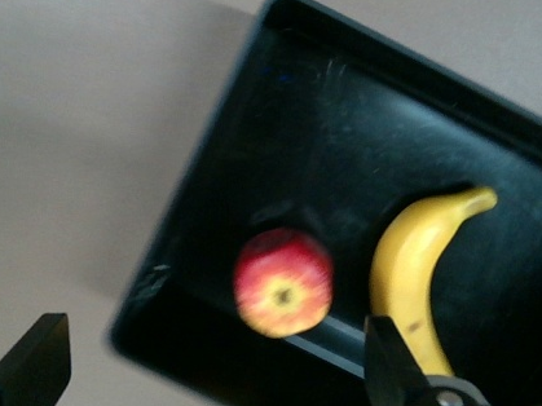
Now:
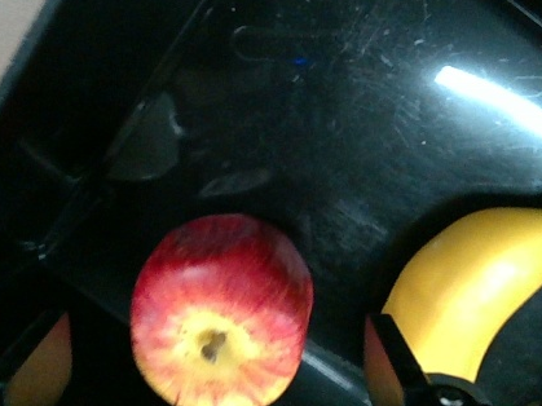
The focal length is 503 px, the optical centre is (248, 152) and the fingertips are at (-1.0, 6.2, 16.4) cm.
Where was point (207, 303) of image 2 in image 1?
[276, 274]
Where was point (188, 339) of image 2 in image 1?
[269, 295]
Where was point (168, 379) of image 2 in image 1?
[262, 318]
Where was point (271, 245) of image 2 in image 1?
[302, 240]
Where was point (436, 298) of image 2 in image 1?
[396, 254]
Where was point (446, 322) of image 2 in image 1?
[405, 269]
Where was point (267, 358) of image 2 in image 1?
[313, 296]
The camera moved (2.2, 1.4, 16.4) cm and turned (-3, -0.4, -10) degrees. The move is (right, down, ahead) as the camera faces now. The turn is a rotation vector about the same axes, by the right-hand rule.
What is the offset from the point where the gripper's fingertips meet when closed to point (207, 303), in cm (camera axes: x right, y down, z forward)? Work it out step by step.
Match in image 1: (276, 274)
Lens distortion: small
Without the rotation = (276, 274) rotated by (3, 0.4, 10) degrees = (260, 250)
Parallax in x = 260 - 207 = 53 px
Pixels from centre = 260 - 248 = 12 px
Depth = (focal length * move right - pixels from centre * move ahead) / parallax = (503 * 2.2 - 12 * 16.4) / 53 = (1106.6 - 196.8) / 53 = 909.8 / 53 = 17.2 cm
Right of the camera = (x - centre x) * depth / focal length = (207 - 248) * 17.2 / 503 = -1.4 cm
Down from the camera = (y - centre y) * depth / focal length = (303 - 152) * 17.2 / 503 = 5.2 cm
Offset = (right, down, depth) - fingertips = (-1.4, 5.2, 17.2) - (-1.0, 6.2, 16.4) = (-0.4, -1.0, 0.8) cm
Is that point where the fingertips would close? maybe
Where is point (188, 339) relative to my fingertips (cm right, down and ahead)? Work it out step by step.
Match in image 1: (269, 295)
Lens distortion: small
Without the rotation = (269, 295) rotated by (3, 0.4, 10) degrees = (250, 269)
Parallax in y = 269 - 339 = -70 px
Pixels from centre = 269 - 152 = 117 px
Depth = (focal length * move down - pixels from centre * move ahead) / parallax = (503 * 1.4 - 117 * 16.4) / (-70) = (704.2 - 1918.8) / (-70) = -1214.6 / (-70) = 17.4 cm
Right of the camera = (x - centre x) * depth / focal length = (188 - 248) * 17.4 / 503 = -2.1 cm
Down from the camera = (y - centre y) * depth / focal length = (339 - 152) * 17.4 / 503 = 6.5 cm
Offset = (right, down, depth) - fingertips = (-2.1, 6.5, 17.4) - (-1.0, 6.2, 16.4) = (-1.1, 0.3, 1.0) cm
Is that point where the fingertips would close? maybe
